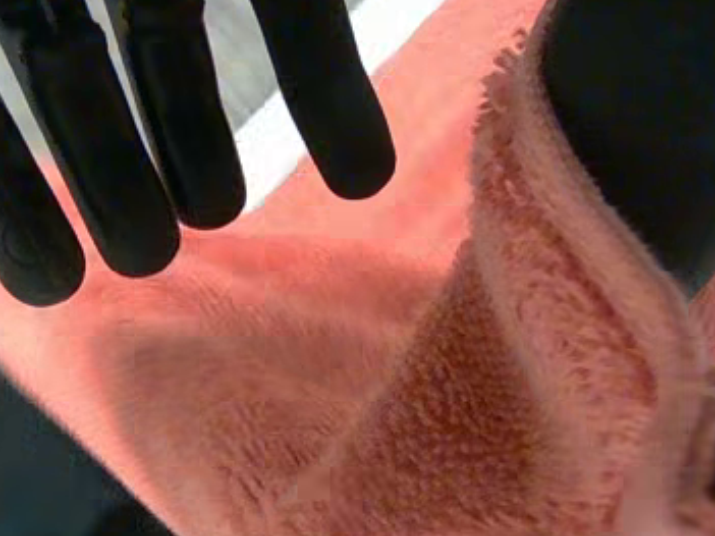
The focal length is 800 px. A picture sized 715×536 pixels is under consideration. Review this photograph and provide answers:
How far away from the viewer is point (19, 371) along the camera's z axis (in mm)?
186

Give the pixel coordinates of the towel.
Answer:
[530, 426]

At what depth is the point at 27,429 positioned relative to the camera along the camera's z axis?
0.608 ft

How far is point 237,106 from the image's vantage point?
0.667 m

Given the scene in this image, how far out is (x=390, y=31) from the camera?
1.859 feet

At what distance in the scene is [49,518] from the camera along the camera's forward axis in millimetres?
189
